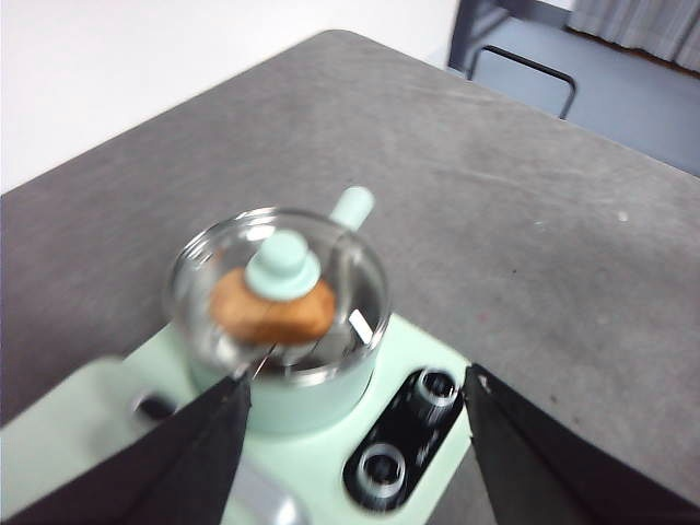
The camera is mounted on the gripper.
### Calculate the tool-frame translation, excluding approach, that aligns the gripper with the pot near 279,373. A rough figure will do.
5cm to the left, 10cm down.

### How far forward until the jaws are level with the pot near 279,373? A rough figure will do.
~16cm.

